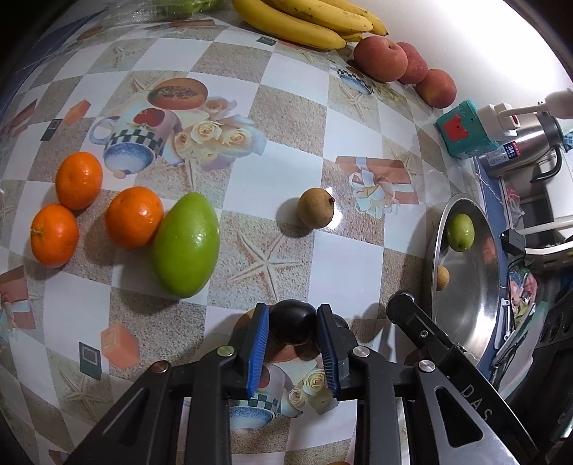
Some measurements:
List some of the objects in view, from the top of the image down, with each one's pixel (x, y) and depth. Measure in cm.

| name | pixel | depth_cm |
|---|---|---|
| green jujube fruit | [460, 231] | 18.9 |
| green mango | [185, 246] | 9.4 |

